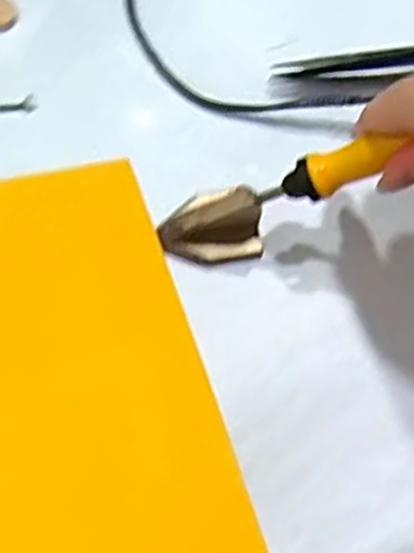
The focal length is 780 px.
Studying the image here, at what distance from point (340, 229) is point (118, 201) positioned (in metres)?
0.152

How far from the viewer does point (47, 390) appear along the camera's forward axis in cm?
23.5

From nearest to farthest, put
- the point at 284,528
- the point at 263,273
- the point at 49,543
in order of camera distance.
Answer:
the point at 49,543 → the point at 284,528 → the point at 263,273

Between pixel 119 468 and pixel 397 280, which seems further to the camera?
pixel 397 280

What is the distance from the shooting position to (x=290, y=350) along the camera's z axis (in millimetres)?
360

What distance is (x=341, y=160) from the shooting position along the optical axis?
33.4cm

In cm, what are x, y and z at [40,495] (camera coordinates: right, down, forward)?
(-4.8, 6.3, 22.5)

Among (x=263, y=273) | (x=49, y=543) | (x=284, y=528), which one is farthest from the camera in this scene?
(x=263, y=273)

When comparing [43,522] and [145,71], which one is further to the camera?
[145,71]

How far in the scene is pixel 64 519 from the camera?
0.740 feet

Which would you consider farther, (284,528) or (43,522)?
(284,528)

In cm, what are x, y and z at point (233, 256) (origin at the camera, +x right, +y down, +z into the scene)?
(1.2, -1.0, 37.1)

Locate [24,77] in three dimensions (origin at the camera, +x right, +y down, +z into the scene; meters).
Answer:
(-0.097, -0.105, 0.404)

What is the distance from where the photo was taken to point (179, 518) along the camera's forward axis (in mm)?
235

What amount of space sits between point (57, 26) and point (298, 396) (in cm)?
23.4

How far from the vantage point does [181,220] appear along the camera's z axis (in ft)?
1.194

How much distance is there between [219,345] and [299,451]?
59 millimetres

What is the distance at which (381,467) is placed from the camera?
0.346 metres

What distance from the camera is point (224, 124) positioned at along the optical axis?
0.404 meters

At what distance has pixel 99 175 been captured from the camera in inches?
10.36

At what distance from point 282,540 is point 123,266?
0.152 metres

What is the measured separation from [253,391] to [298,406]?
21 mm

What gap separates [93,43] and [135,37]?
2.3cm
